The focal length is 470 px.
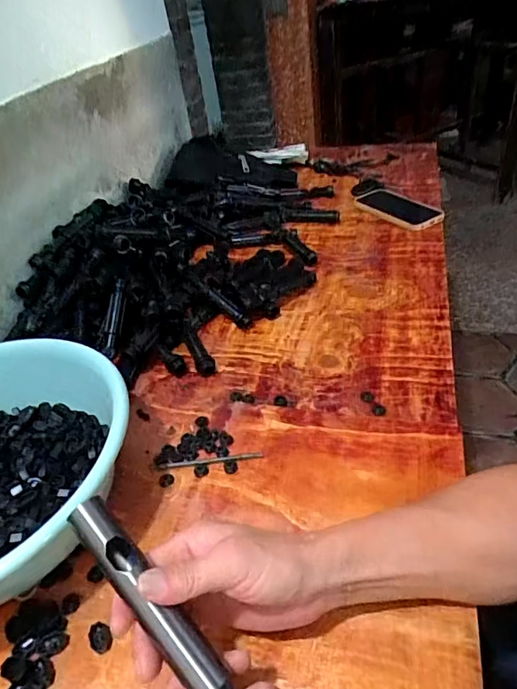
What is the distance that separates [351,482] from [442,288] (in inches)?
14.06

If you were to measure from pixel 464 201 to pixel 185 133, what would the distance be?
1.412m

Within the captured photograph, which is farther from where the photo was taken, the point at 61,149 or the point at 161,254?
the point at 61,149

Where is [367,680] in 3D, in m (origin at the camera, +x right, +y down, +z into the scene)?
(0.076, 0.235, 0.331)

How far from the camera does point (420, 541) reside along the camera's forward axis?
0.342 m

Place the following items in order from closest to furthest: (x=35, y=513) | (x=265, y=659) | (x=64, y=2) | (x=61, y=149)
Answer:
(x=265, y=659), (x=35, y=513), (x=61, y=149), (x=64, y=2)

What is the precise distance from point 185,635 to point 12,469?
306 mm

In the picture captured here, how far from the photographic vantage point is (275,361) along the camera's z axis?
610mm

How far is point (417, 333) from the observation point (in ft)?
2.015

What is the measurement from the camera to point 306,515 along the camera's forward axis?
1.428ft

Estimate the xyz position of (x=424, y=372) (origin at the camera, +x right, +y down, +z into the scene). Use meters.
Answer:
(0.196, 0.033, 0.559)

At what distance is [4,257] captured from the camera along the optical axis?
667 millimetres

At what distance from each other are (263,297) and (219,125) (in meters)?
1.592

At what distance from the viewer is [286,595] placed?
1.007 ft

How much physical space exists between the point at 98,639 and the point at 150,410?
0.247 m

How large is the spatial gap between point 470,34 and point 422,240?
219.2 centimetres

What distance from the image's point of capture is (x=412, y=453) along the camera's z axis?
0.472 meters

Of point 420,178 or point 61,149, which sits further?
point 420,178

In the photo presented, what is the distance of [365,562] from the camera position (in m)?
0.331

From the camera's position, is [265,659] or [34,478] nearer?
[265,659]

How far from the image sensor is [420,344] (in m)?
0.599

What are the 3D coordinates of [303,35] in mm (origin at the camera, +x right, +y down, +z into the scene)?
(177, -1207, 1847)

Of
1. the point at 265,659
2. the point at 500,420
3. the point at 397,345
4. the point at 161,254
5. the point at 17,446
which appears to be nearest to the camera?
the point at 265,659
